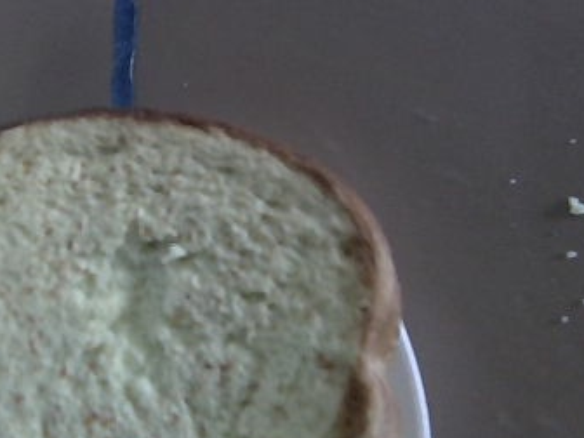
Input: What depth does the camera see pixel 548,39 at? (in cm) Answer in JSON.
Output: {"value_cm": 25.2}
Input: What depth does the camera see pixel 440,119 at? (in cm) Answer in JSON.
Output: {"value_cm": 26.0}
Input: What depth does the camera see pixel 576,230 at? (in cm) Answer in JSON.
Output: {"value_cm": 25.2}
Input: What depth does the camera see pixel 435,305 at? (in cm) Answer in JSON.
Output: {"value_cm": 26.2}
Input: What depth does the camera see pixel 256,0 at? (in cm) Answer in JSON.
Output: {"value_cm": 27.4}
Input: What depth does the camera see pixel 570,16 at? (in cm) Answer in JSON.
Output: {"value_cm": 25.0}
